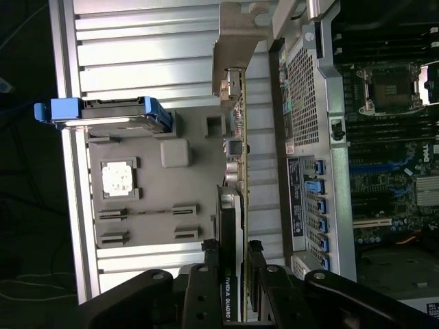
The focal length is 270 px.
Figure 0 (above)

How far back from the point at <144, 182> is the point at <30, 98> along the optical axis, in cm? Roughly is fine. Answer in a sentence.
The point at <30, 98> sits 83 centimetres further back.
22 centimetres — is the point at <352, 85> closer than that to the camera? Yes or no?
no
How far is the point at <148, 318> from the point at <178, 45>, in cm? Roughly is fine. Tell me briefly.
Approximately 41 centimetres.
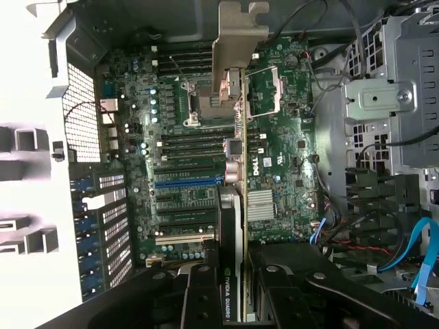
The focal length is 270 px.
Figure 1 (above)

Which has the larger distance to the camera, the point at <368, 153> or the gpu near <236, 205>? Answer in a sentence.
The more distant is the point at <368, 153>.
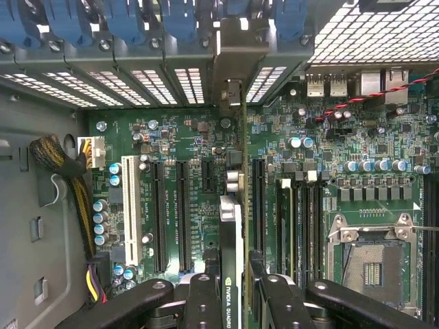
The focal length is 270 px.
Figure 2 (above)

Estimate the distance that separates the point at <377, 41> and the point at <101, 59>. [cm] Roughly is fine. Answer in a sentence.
The distance is about 14 centimetres.
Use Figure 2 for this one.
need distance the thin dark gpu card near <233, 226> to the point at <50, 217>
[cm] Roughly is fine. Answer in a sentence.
That's roughly 12 centimetres.
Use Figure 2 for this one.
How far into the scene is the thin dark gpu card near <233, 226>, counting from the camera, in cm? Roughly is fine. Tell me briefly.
15 centimetres, roughly.
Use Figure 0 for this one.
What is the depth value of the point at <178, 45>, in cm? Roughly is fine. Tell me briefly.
42 centimetres or so.
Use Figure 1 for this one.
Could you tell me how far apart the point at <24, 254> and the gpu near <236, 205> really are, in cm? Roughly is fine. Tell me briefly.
Approximately 41 centimetres.
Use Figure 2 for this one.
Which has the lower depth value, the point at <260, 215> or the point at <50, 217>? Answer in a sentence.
It looks like the point at <50, 217> is nearer.
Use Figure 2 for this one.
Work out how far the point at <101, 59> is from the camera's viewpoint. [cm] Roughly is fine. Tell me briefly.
Looks like 11 centimetres.
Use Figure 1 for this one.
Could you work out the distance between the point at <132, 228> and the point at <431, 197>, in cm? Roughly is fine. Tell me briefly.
40 centimetres
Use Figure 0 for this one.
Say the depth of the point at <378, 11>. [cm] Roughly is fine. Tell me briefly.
36 centimetres or so.
